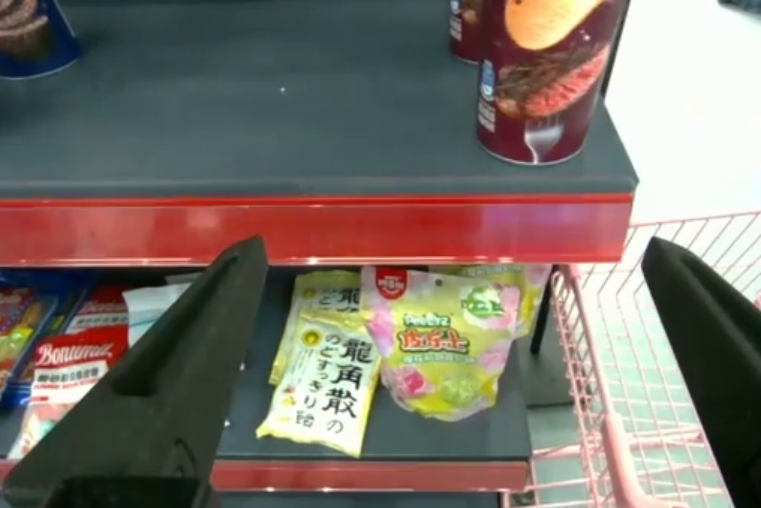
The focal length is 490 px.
front-most of the yellow packet at x=321, y=402, the maroon can at x=547, y=39 = maroon can
depth at the blue can at x=18, y=30 (centimetres) = 35.4
d(the maroon can at x=547, y=39, the blue can at x=18, y=30) (centimetres) = 37.2
required jaw opening for the yellow packet at x=321, y=402 (centimetres) = 11.7
